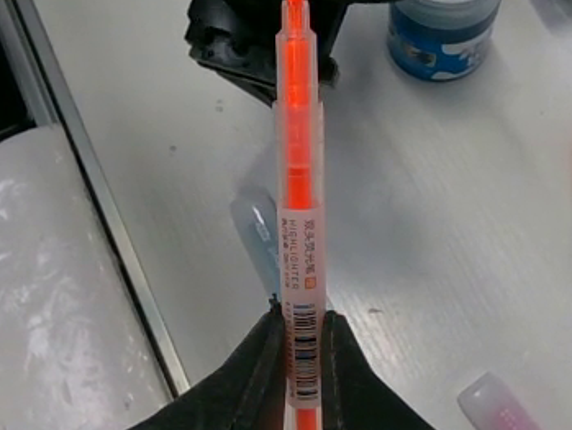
Find the depth of the point at (236, 258).
1: 23.5 centimeters 2: 37.5 centimeters
2
Between the point at (54, 196) and the point at (295, 274), what's closest to the camera?
1: the point at (295, 274) 2: the point at (54, 196)
1
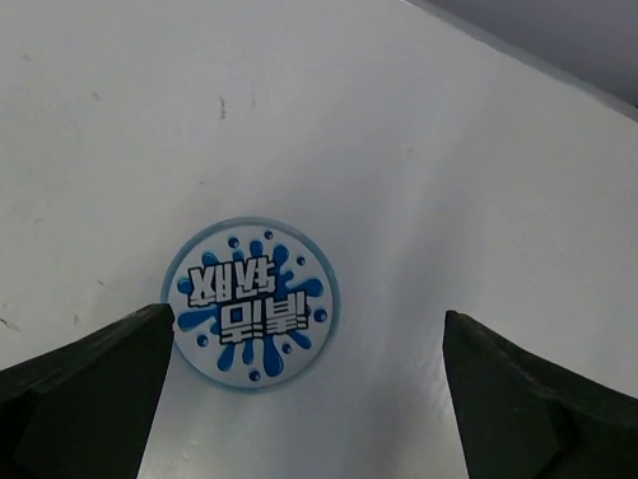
Find the depth of the point at (180, 260).
1: 47.6 centimeters 2: 17.6 centimeters 3: 78.5 centimeters 4: 28.9 centimeters
2
Between the point at (396, 0) and the point at (494, 445), what's closest to the camera?
1: the point at (396, 0) 2: the point at (494, 445)
2
